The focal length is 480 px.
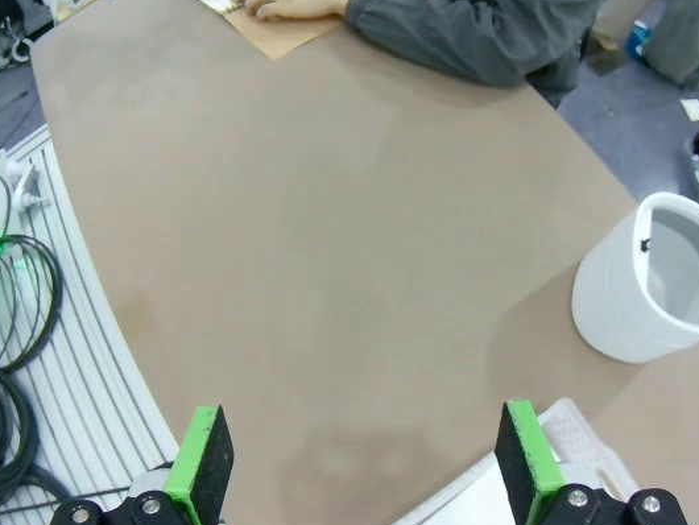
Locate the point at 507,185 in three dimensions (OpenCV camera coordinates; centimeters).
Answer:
(18.3, -9.1, 53.6)

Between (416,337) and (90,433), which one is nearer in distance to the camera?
(416,337)

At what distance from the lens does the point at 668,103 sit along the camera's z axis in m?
1.735

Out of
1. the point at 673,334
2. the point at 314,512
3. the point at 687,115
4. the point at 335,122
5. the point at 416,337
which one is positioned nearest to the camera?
the point at 673,334

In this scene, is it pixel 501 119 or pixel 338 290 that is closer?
pixel 338 290

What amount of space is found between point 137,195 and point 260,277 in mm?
193

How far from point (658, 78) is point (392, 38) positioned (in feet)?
6.336

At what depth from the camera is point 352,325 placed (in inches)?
18.82

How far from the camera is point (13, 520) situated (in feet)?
1.681

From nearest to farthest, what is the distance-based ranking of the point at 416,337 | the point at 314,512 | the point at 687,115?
1. the point at 314,512
2. the point at 416,337
3. the point at 687,115

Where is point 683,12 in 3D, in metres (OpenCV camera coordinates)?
(1.346, -1.047, 1.421)

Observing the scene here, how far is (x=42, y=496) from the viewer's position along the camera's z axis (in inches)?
20.76

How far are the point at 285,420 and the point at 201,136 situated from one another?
0.355 meters

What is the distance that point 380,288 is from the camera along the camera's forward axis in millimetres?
492

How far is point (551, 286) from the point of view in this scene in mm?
490

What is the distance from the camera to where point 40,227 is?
2.275 ft

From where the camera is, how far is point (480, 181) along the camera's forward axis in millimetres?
538

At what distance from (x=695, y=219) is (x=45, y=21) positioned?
2.627 metres

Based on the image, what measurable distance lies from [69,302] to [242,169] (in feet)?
1.177

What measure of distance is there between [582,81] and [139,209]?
1.871 m

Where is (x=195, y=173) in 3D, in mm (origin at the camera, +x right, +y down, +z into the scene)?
(-183, -107, 546)

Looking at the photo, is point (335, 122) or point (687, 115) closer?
point (335, 122)

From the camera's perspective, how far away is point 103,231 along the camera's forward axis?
0.522 m
